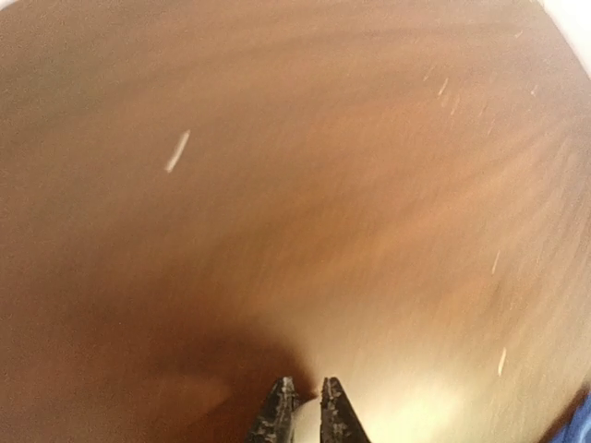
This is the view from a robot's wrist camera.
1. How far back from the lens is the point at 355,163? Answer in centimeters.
Maybe 12.1 centimetres.
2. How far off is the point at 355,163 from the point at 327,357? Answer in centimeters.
I'd say 7.4 centimetres.
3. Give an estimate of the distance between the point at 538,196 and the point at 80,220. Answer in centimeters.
Around 24.4 centimetres, point to point.
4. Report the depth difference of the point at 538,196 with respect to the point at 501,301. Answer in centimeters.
The point at 538,196 is farther by 3.0 centimetres.
